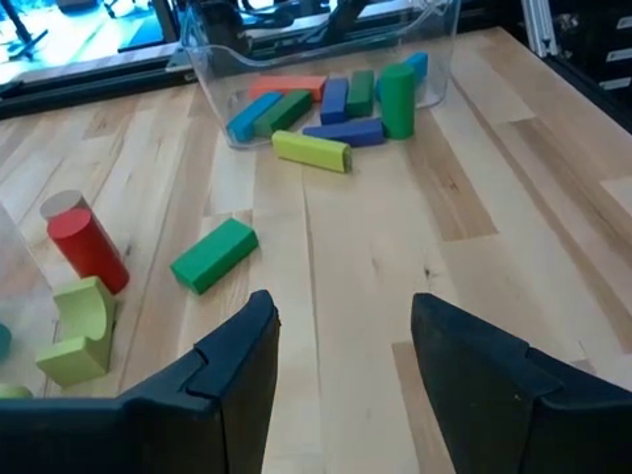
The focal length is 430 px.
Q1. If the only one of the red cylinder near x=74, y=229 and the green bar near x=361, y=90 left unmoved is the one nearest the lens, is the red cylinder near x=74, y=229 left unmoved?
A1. yes

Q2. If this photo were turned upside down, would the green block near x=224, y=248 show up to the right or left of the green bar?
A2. right

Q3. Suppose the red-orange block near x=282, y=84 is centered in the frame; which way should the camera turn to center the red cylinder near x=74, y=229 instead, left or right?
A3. left

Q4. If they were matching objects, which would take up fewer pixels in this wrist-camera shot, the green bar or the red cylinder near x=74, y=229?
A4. the green bar

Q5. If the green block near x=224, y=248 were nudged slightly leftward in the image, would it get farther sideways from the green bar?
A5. yes

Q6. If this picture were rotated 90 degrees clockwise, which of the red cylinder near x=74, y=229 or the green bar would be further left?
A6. the red cylinder

